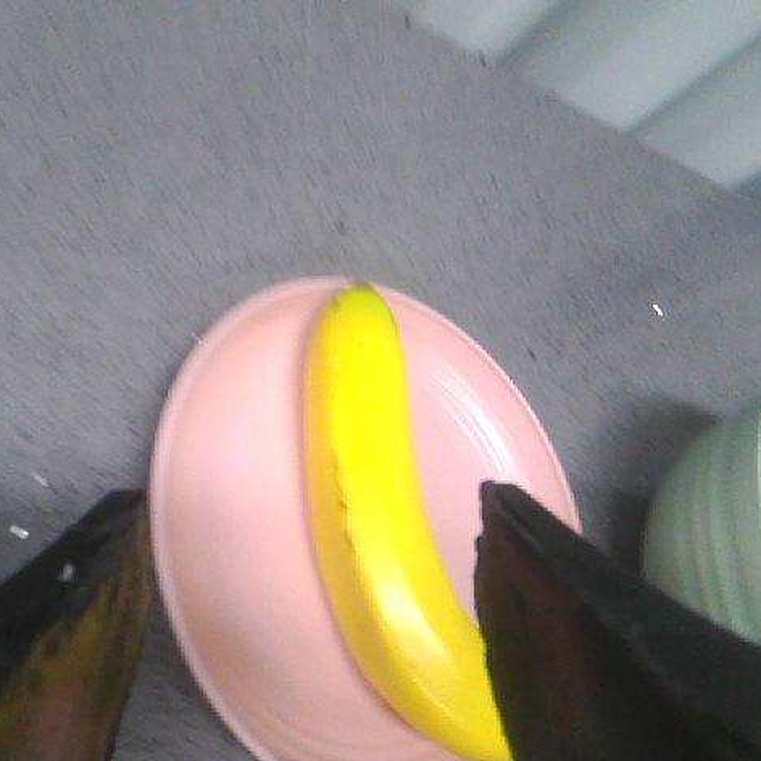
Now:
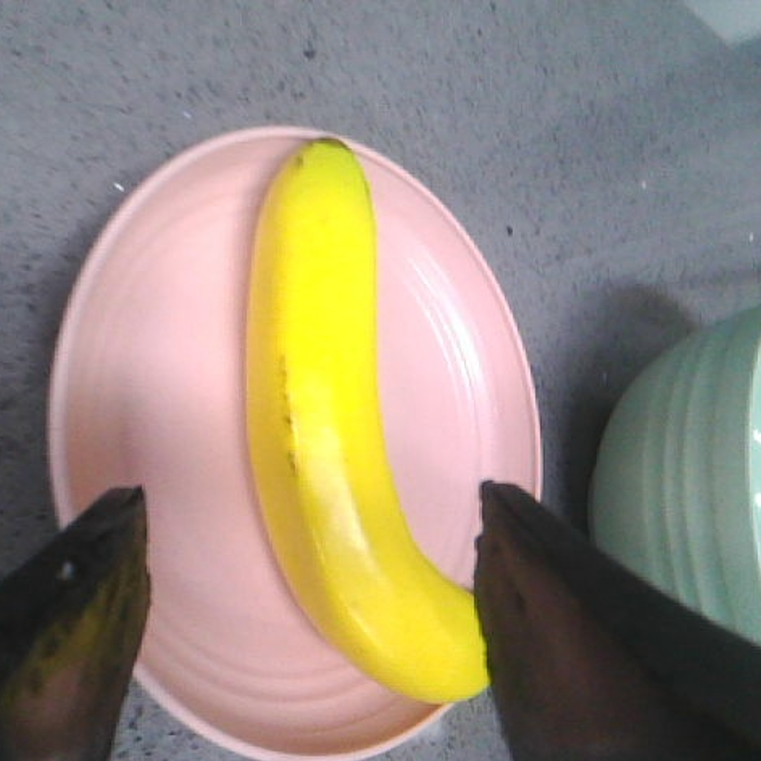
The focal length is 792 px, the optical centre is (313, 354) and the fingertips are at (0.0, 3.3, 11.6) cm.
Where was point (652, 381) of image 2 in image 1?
[678, 472]
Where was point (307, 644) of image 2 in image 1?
[379, 720]
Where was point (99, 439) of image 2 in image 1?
[191, 532]
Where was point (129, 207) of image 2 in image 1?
[203, 346]
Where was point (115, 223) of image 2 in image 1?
[195, 357]
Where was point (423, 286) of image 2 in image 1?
[455, 400]
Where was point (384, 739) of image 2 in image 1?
out of view
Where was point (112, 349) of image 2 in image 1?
[197, 460]
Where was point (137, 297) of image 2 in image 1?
[216, 420]
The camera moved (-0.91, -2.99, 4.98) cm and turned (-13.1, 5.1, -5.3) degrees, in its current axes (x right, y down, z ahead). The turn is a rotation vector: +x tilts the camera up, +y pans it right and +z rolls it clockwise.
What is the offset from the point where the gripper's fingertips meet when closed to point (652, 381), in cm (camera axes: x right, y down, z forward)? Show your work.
In image 1: (678, 472)
Lens distortion: small
Corrected for the turn = (678, 472) rotated by (13.1, -5.1, 5.3) degrees = (588, 318)
Disparity in x = 588 - 652 = -64 px
Pixels from centre = 588 - 313 = 275 px
Depth = (focal length × move right - pixels from centre × move ahead) / disparity = (792 × (-0.91) - 275 × 4.98) / (-64) = (-720.72 - 1369.5) / (-64) = -2090.22 / (-64) = 32.7 cm
Right of the camera ≈ 13.8 cm
Down from the camera ≈ 1.1 cm
Offset = (right, down, depth) - fingertips = (13.8, 1.1, 32.7) - (0.0, 3.3, 11.6) = (13.8, -2.2, 21.1) cm
If I closed now, would that point be between the fingertips? no
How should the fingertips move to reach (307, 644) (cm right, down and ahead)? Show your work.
In image 1: (379, 720)
Lens distortion: small
Corrected for the turn = (379, 720) rotated by (13.1, -5.1, 5.3) degrees = (282, 519)
Disparity in y = 519 - 644 = -125 px
Pixels from centre = 519 - 354 = 165 px
Depth = (focal length × move down - pixels from centre × move ahead) / disparity = (792 × (-2.99) - 165 × 4.98) / (-125) = (-2368.08 - 821.7) / (-125) = -3189.78 / (-125) = 25.5 cm
Right of the camera = (x - centre x) × depth / focal length = (307 - 313) × 25.5 / 792 = -0.2 cm
Down from the camera = (y - centre y) × depth / focal length = (644 - 354) × 25.5 / 792 = 9.3 cm
Offset = (right, down, depth) - fingertips = (-0.2, 9.3, 25.5) - (0.0, 3.3, 11.6) = (-0.2, 6.0, 13.9) cm
If I closed now, would that point be between the fingertips? no
